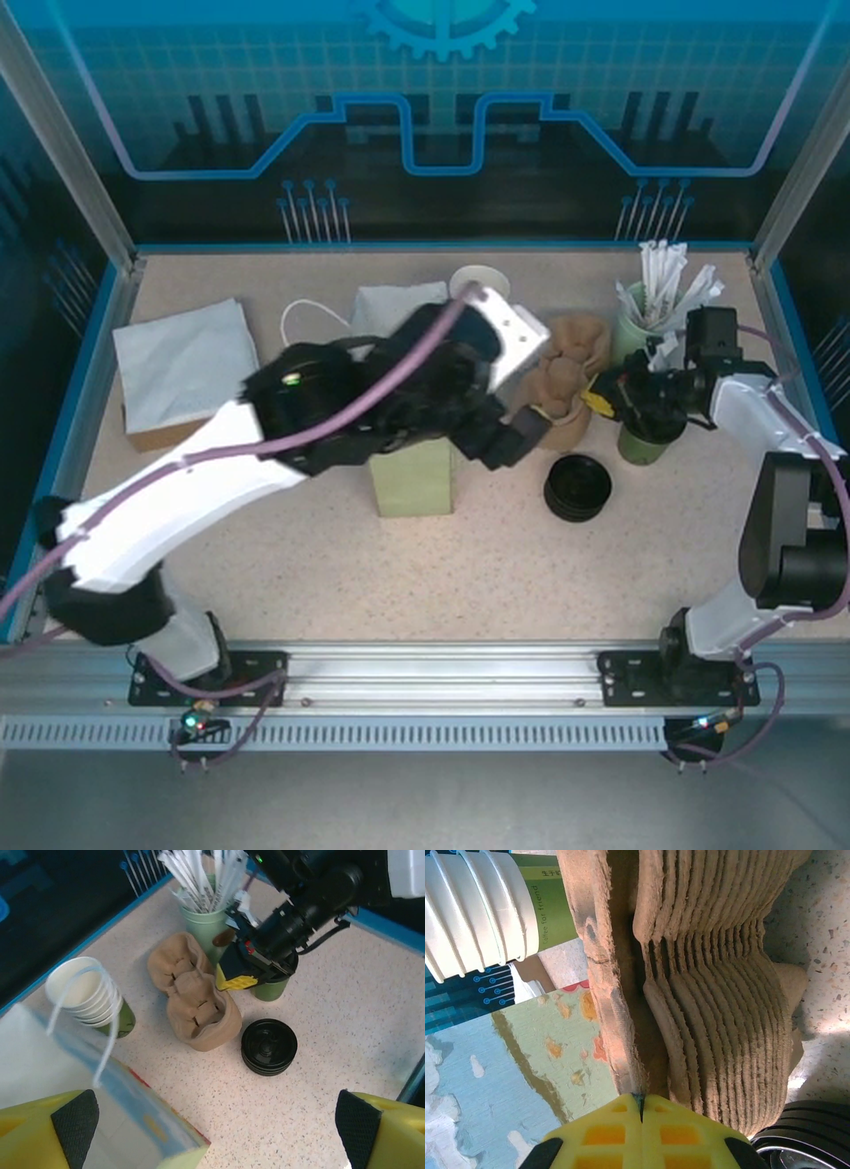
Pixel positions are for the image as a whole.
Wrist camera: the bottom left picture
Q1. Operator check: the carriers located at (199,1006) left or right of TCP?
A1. left

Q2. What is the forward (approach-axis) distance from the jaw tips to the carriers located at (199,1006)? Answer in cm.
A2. about 34.2 cm

